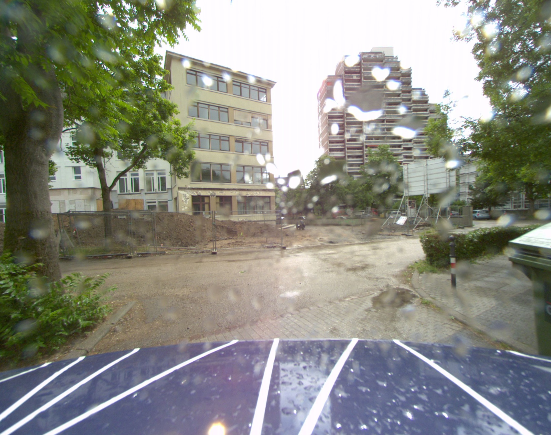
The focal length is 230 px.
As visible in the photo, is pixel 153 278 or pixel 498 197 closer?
pixel 153 278

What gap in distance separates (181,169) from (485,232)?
47.4 feet

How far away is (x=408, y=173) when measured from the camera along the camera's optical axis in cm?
2567

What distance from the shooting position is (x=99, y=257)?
33.4 ft

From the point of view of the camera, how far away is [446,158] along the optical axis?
7574mm

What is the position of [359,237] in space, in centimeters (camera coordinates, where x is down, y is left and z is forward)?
(141, -586, 1615)

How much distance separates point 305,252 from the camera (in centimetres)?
1007

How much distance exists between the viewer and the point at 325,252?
1011cm

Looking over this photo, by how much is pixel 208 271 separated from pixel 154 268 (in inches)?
91.1

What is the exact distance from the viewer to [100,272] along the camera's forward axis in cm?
800

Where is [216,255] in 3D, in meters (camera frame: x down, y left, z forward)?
(1.75, 2.74, 10.71)

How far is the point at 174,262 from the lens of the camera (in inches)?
373

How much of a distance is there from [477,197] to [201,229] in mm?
45777

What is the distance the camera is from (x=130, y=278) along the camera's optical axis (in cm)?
711

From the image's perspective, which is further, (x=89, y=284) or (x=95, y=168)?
(x=95, y=168)

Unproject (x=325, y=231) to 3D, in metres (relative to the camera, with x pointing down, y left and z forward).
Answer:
(1.37, -4.95, 23.02)

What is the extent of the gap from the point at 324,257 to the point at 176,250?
7.40 metres

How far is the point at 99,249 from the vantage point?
442 inches

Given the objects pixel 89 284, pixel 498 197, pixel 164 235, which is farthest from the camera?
pixel 498 197

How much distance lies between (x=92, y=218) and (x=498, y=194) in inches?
2046

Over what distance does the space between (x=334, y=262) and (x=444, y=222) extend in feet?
69.6

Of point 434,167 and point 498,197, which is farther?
point 498,197

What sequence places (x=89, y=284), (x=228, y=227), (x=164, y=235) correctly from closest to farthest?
(x=89, y=284), (x=164, y=235), (x=228, y=227)
